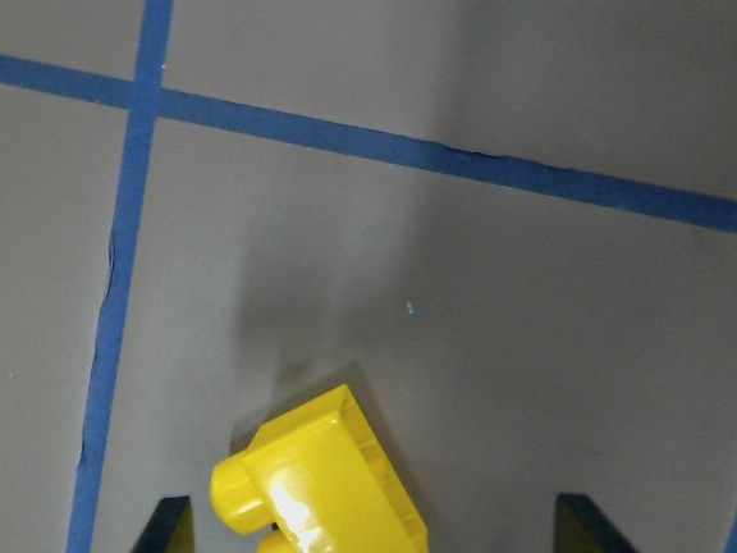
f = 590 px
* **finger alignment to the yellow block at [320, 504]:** left by 15mm, down by 6mm
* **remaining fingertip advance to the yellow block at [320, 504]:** 11mm
